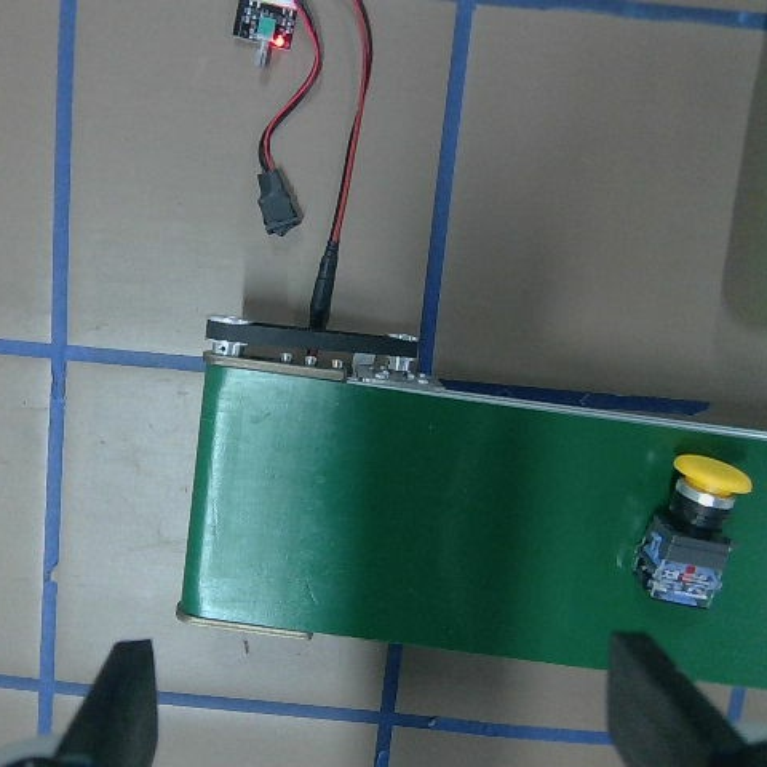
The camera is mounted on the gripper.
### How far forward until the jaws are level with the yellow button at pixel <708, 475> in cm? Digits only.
23.5

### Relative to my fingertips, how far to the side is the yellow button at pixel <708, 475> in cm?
19.4 to the right

